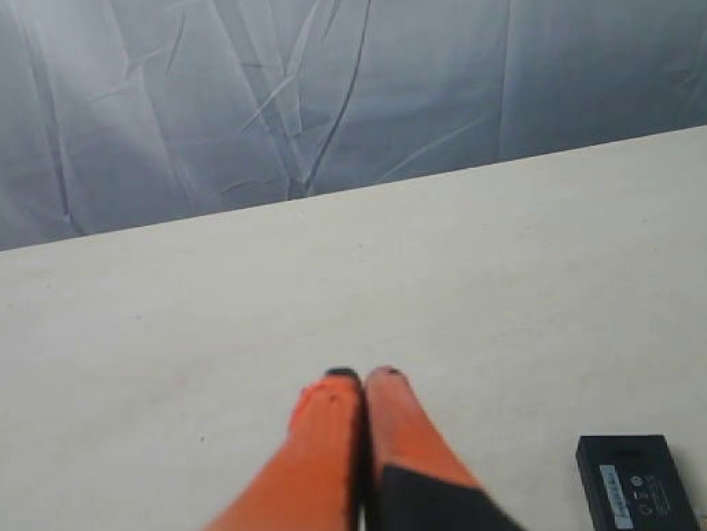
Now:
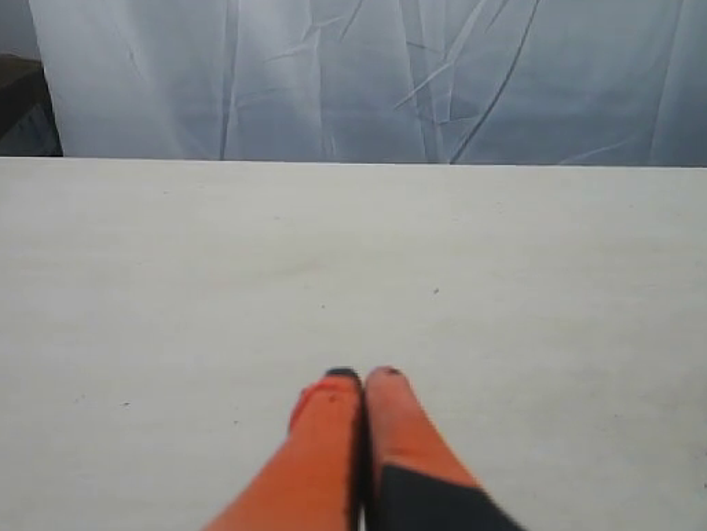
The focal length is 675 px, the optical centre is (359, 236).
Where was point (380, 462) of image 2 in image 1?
on the gripper
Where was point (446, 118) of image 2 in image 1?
[298, 130]
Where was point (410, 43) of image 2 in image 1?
[245, 63]
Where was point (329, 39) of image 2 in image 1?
[156, 72]
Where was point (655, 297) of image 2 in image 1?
[512, 348]
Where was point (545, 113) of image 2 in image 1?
[396, 109]
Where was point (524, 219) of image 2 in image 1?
[386, 265]
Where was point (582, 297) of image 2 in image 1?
[447, 364]
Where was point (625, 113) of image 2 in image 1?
[472, 96]
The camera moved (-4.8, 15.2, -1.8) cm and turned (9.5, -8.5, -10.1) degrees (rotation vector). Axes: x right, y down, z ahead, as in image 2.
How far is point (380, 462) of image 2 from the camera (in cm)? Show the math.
In image 1: it moves with the camera, so can't triangulate
Estimated depth ~ 8.8 cm
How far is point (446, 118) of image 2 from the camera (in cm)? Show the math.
In image 1: (298, 130)
Lens distortion: small
With the camera's turn undone = (298, 130) rotated by (-9.5, 8.5, 10.1) degrees = (408, 242)
Shift in y = 242 - 118 = 124 px
Pixels from centre = 242 - 236 = 6 px
Depth = (focal length * move down - pixels from centre * move ahead) / shift = (675 * 15.2 - 6 * (-1.8)) / 124 = (10260 - (-10.8)) / 124 = 10270.8 / 124 = 82.8 cm
